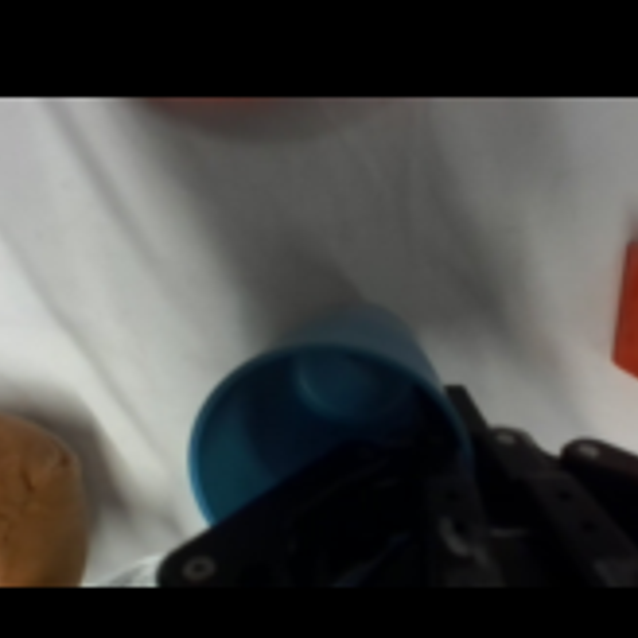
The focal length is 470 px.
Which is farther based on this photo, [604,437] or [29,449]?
[604,437]

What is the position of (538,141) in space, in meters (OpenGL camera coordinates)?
(0.088, 0.071, -0.185)

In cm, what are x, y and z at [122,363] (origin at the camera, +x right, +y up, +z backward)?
(-8.7, -2.0, -21.8)

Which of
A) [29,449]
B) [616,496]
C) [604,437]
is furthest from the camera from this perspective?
[604,437]

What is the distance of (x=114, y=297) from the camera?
0.21m

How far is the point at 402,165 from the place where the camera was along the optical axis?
0.628 ft

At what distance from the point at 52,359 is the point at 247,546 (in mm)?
172

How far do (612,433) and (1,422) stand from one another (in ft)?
0.86

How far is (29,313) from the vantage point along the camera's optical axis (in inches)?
8.50

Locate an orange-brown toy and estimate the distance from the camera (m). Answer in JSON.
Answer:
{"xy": [1, 499], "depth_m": 0.172}

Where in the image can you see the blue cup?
[317,429]

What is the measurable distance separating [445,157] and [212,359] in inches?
5.17

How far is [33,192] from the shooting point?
0.20 meters

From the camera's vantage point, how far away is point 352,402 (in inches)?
7.57

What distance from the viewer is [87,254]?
209 mm

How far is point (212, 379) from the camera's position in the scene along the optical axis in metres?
0.22

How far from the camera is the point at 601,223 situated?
18.9 centimetres

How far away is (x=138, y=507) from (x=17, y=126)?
0.566 ft

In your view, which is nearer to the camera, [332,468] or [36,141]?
[332,468]
